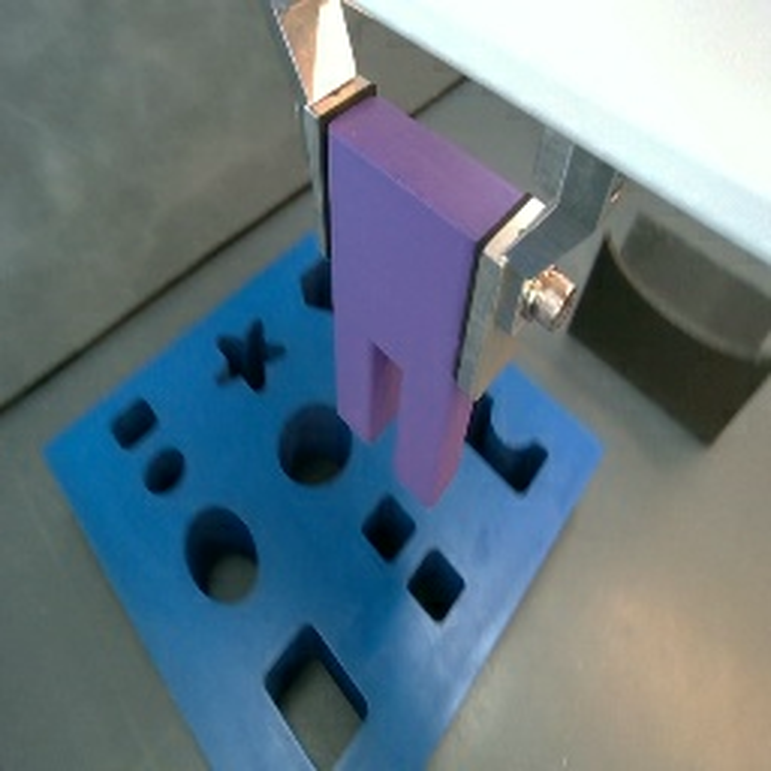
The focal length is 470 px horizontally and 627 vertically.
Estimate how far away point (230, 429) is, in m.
0.268
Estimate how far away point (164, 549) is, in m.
0.234
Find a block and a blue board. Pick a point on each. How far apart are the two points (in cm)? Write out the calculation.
Block: pixel (414, 215), depth ≈ 12.4 cm
Blue board: pixel (230, 447), depth ≈ 26.3 cm
Difference in the image plane ≈ 10.9 cm
Depth difference = 26.3 - 12.4 = 13.9 cm
Straight-line distance = √(difference in the image plane² + depth difference²) = √(10.9² + 13.9²) = 17.7 cm
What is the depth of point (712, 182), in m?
0.062
